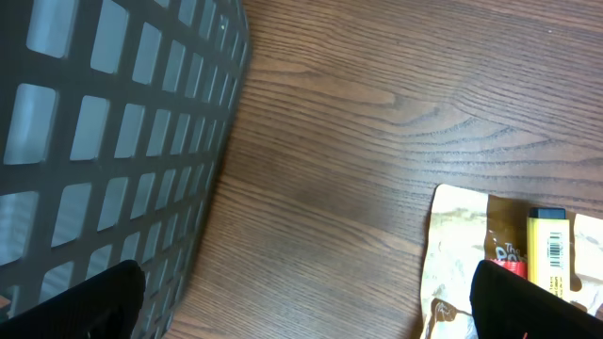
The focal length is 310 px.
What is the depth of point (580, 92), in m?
0.251
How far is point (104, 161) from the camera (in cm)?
13.1
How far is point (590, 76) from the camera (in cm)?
24.9
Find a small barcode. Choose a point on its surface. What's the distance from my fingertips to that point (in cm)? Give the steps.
Where the fingertips would meet: at (298, 278), depth ~ 9.5 cm
Small barcode: at (556, 245), depth ~ 22.4 cm
Ahead = object depth - fingertip depth = 22.4 - 9.5 = 12.9 cm
Right of the fingertips ~ 18.9 cm
Down from the fingertips ~ 2.2 cm
Total distance = sqrt(ahead**2 + right**2 + down**2) = sqrt(12.9**2 + 18.9**2 + 2.2**2) = 23.0 cm
